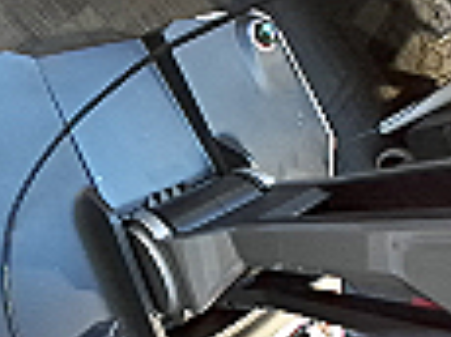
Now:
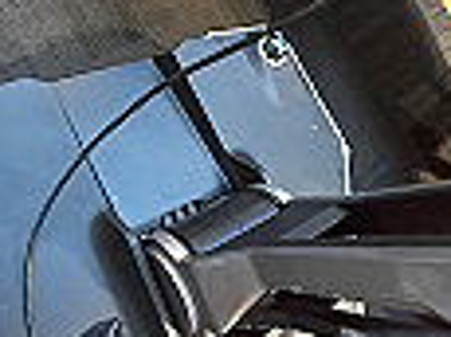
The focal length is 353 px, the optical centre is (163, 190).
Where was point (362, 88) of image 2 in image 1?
[316, 14]
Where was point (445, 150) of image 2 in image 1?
[402, 61]
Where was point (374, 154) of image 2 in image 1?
[337, 81]
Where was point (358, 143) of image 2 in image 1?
[320, 72]
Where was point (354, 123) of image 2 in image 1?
[314, 53]
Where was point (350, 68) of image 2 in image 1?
out of view
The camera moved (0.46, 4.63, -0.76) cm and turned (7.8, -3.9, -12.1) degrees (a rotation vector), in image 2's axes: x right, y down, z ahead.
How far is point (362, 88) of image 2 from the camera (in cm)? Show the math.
In image 1: (316, 14)
Lens distortion: small
With the camera's turn undone = (316, 14) rotated by (-7.8, 3.9, 12.1) degrees = (365, 102)
Shift in y = 102 - 88 = 14 px
Pixels from centre = 102 - 190 = -88 px
Depth = (focal length * move down - pixels from centre * move ahead) / shift = (353 * 4.63 - (-88) * (-0.76)) / 14 = (1634.39 - 66.88) / 14 = 1567.51 / 14 = 112.0 cm
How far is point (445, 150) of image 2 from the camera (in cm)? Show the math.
In image 1: (402, 61)
Lens distortion: small
With the camera's turn undone = (402, 61) rotated by (-7.8, 3.9, 12.1) degrees = (448, 163)
Shift in y = 163 - 150 = 13 px
Pixels from centre = 163 - 190 = -27 px
Depth = (focal length * move down - pixels from centre * move ahead) / shift = (353 * 4.63 - (-27) * (-0.76)) / 13 = (1634.39 - 20.52) / 13 = 1613.87 / 13 = 124.1 cm
